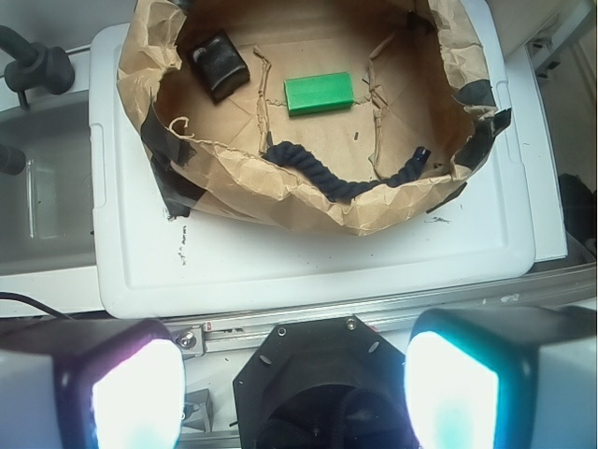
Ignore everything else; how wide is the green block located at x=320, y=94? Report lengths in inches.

1.3

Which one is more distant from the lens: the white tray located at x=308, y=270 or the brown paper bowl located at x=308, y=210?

white tray

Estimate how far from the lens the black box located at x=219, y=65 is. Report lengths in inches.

10.7

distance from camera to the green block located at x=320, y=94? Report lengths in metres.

0.278

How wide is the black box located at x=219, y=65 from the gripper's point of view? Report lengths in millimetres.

42

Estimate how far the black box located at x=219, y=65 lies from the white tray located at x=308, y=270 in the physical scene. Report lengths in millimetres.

204

